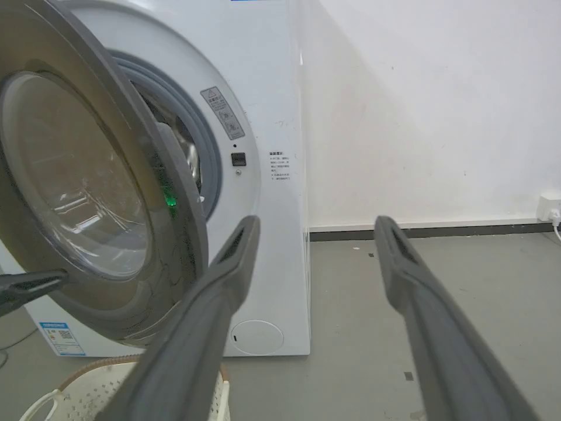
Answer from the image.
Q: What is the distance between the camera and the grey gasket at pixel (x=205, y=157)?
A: It's 48 cm away.
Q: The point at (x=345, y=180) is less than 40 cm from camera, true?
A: no
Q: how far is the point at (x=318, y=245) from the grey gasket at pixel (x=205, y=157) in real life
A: About 70 cm, straight-line.
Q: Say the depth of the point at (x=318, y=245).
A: That's 108 cm.
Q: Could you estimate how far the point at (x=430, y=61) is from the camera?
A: I'd say 80 cm.
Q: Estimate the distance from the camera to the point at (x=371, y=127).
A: 90 cm or so.
